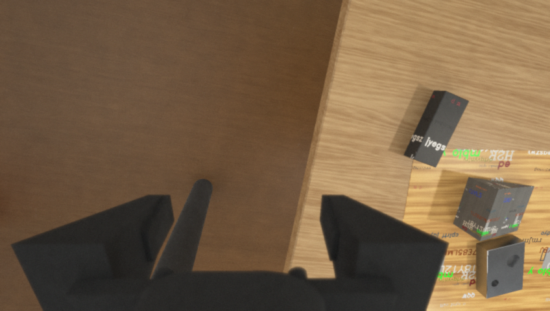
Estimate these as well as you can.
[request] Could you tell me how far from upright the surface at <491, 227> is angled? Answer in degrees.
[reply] 66
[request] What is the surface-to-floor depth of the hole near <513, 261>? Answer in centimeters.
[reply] 0.6
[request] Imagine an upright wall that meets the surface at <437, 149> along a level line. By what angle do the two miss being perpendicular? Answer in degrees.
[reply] 0
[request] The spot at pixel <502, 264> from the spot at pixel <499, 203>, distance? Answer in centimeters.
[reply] 11.9
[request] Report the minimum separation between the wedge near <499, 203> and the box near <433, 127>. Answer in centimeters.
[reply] 7.1
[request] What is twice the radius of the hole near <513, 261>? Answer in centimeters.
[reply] 2.1
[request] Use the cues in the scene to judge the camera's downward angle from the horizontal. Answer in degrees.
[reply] 74
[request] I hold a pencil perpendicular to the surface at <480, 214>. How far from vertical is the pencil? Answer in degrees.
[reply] 90
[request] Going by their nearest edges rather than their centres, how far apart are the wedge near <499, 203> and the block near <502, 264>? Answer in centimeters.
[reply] 0.7
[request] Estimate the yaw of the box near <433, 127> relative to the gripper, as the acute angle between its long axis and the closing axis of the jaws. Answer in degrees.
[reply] 70
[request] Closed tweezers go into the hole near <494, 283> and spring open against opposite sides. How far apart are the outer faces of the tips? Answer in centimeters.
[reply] 1.2
